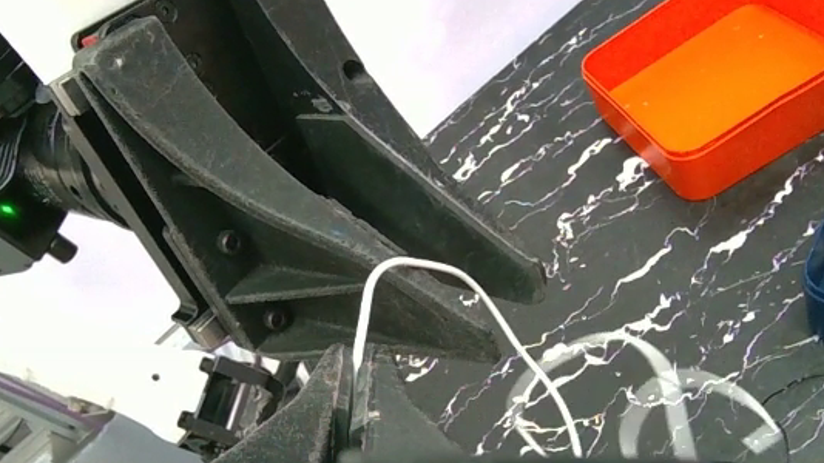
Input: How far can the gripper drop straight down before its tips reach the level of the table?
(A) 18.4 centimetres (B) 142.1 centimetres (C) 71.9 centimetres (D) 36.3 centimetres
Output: (D)
